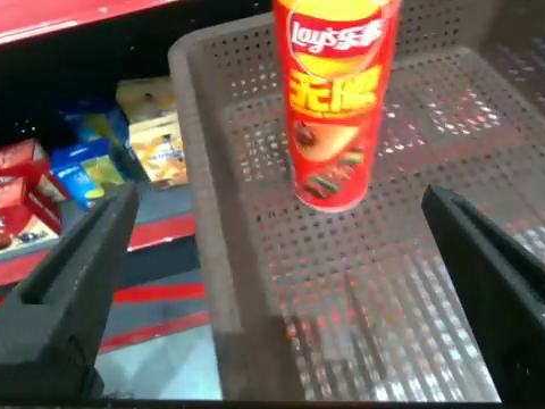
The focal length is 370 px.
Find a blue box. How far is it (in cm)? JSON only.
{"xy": [85, 169], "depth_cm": 60.3}
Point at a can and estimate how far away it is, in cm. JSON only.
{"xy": [335, 33], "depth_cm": 18.3}
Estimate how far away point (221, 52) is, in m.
0.365
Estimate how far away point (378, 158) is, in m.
0.348
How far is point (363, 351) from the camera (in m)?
0.262
